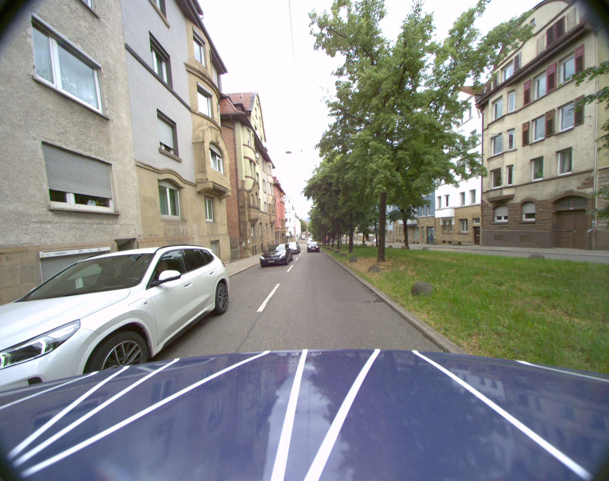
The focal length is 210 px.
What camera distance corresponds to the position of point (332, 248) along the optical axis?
17.6 metres

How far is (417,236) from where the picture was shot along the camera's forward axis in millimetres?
35906

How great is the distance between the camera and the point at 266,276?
1055 centimetres

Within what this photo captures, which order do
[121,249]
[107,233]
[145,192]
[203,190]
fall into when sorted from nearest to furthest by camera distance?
[107,233], [121,249], [145,192], [203,190]

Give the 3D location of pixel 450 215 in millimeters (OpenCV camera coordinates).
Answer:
(18359, -3494, 27028)

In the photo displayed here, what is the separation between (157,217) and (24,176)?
4373mm

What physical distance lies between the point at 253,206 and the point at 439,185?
2360cm

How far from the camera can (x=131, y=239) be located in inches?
314

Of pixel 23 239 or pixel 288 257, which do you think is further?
pixel 288 257

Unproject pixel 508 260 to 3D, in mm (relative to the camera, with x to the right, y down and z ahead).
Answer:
(6283, 533, 6613)

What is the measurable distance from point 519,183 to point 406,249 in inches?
597

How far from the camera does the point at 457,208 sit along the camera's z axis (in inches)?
1019

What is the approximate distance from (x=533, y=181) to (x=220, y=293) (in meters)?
24.3

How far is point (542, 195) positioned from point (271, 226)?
30.7 meters

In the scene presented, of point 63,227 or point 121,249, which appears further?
point 121,249

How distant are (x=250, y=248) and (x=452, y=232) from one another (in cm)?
2476

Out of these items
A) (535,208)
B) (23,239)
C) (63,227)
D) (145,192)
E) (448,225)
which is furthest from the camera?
(448,225)

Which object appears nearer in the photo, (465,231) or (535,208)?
(535,208)

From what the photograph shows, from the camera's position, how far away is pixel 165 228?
1035 cm

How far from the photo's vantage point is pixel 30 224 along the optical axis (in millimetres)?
5116

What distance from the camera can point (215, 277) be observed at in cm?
472

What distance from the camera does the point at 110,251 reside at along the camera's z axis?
700cm

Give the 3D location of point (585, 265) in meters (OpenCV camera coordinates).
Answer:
(6.98, 0.55, 5.34)
